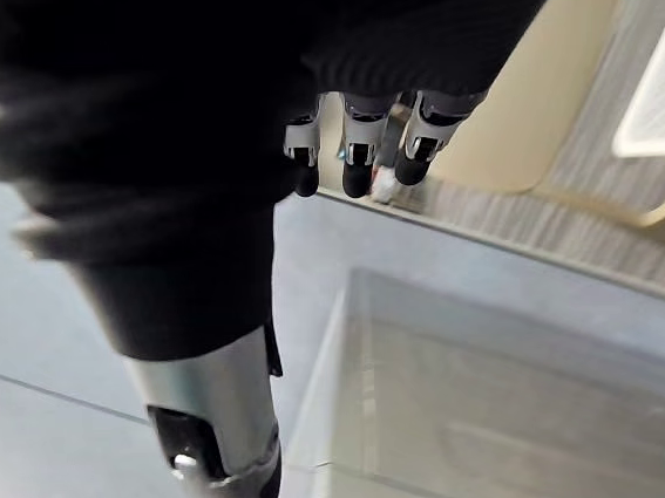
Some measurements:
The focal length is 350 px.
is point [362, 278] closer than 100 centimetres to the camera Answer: yes
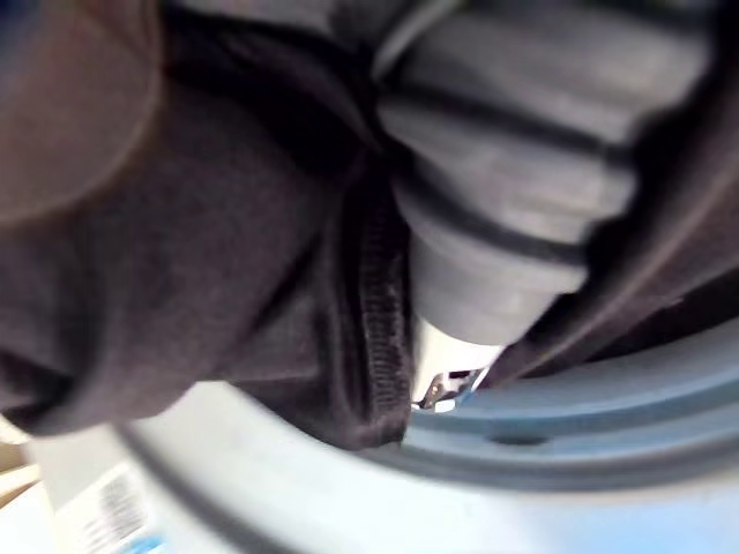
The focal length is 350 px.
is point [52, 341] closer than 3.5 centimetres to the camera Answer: no
